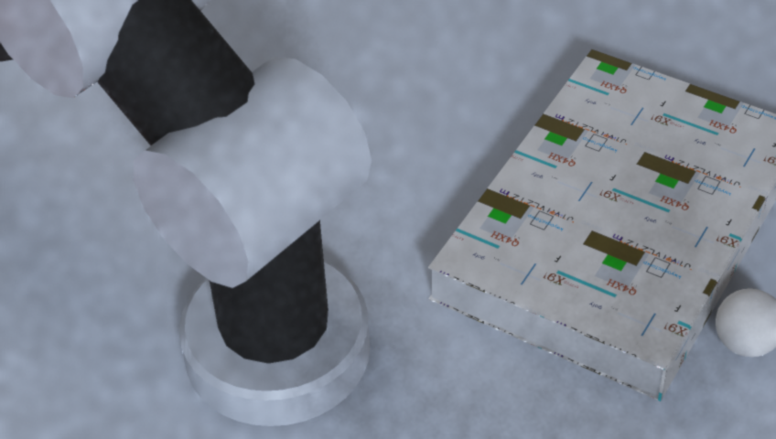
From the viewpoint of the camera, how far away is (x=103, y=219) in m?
1.039

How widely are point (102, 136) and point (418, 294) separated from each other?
0.277 m

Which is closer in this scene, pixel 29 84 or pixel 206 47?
pixel 206 47

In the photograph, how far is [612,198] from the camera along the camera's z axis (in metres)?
0.994

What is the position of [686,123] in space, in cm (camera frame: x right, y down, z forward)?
(20.8, -6.7, 104.0)

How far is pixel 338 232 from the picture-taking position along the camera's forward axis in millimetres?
1025

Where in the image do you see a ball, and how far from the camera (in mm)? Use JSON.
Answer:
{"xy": [748, 322], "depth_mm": 915}

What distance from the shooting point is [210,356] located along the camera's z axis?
91.2cm

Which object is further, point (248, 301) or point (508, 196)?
point (508, 196)

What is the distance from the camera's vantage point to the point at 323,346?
915 mm

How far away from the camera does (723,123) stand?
3.408 ft

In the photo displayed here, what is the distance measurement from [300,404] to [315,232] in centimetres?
11.5

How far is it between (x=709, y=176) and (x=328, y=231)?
0.261 metres

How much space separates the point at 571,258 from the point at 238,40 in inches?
13.81

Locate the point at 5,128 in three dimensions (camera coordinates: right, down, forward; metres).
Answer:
(-0.283, -0.067, 1.104)

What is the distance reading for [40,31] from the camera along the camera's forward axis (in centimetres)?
79.7

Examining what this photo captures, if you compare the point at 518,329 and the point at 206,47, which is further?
the point at 518,329

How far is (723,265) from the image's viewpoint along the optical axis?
3.124 ft
